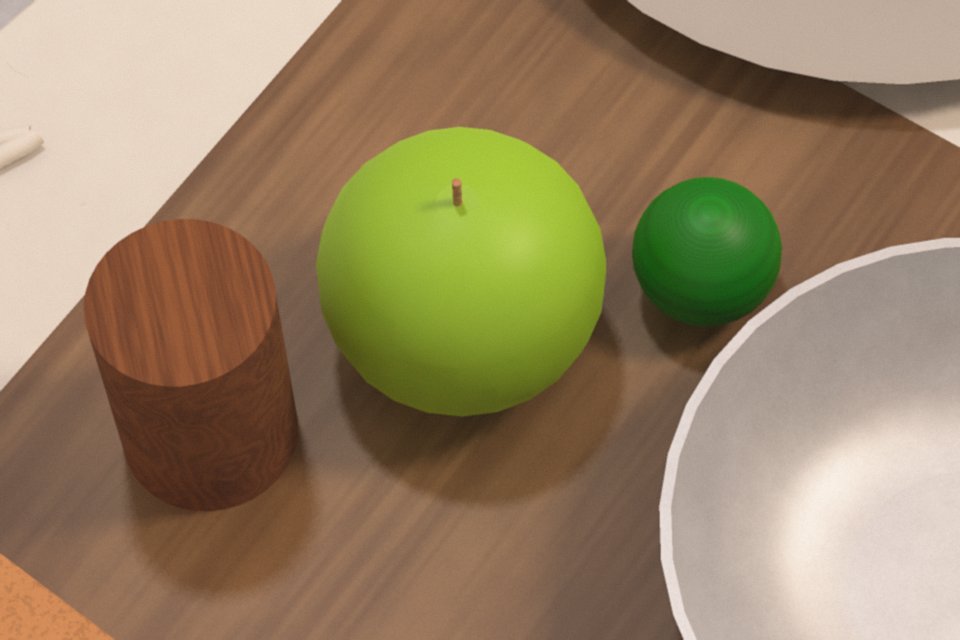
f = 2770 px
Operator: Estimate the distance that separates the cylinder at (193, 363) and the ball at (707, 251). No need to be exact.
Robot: 15 centimetres
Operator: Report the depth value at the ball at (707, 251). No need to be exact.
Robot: 77 centimetres
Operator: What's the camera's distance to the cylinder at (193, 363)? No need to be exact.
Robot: 72 centimetres
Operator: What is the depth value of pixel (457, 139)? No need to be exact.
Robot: 76 centimetres
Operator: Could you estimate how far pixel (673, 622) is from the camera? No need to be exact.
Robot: 76 centimetres
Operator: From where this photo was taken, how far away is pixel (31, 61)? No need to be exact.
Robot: 86 centimetres
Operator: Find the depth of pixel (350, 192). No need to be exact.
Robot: 76 centimetres
